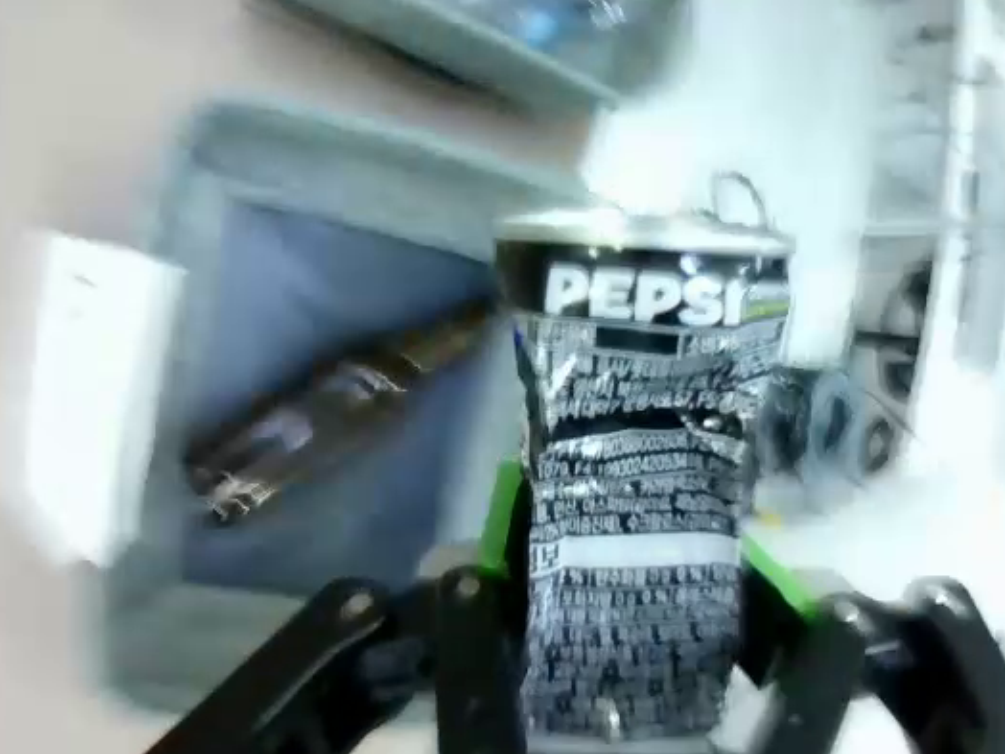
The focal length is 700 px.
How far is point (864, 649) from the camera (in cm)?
9.3
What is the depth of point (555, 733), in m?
0.10
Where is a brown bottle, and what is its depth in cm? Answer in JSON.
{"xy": [303, 426], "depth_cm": 31.6}
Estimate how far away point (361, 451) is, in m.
0.38
